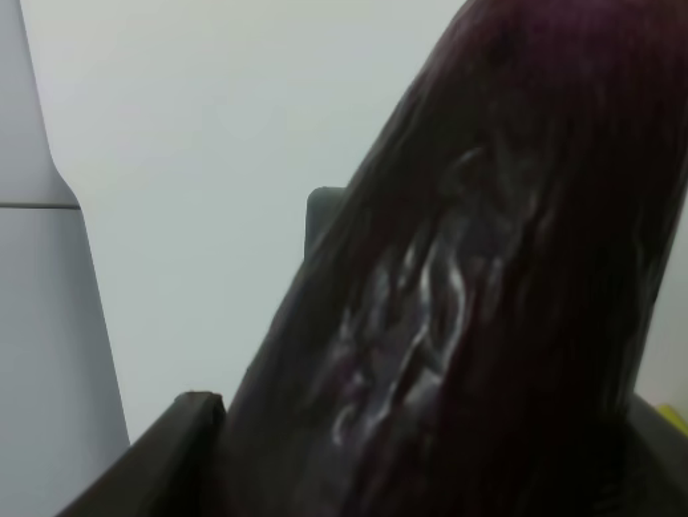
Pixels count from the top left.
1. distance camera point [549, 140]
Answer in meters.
0.085m
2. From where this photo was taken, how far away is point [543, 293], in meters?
0.083m
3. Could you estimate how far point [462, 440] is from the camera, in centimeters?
8.1cm
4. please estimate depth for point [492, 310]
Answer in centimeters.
8.2cm
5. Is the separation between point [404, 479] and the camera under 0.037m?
no
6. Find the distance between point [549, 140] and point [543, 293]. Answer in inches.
0.6in
